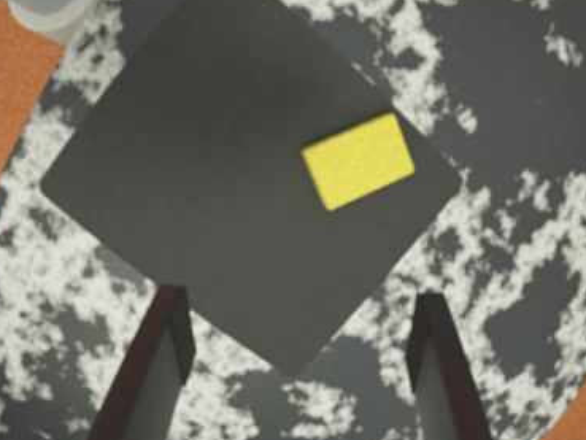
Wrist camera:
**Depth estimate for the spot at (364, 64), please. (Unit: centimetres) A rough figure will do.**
42 centimetres.

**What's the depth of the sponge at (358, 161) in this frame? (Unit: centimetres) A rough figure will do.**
41 centimetres.

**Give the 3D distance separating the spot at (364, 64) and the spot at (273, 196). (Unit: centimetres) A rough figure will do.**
15 centimetres.

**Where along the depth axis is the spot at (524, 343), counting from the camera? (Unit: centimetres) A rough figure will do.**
52 centimetres.

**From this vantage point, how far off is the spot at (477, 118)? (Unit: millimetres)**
447 millimetres.

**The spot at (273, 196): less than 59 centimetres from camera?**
Yes.

